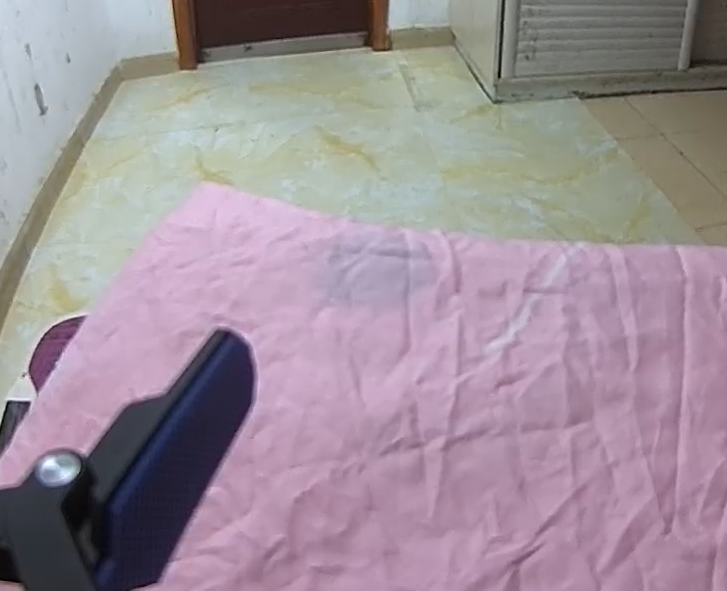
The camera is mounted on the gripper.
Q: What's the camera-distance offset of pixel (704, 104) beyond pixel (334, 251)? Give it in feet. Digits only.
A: 5
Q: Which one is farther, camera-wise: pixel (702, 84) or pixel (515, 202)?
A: pixel (702, 84)
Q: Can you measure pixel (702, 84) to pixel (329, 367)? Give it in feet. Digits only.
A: 8
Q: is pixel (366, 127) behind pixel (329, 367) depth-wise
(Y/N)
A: Y
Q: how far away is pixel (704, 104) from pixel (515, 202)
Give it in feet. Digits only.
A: 3
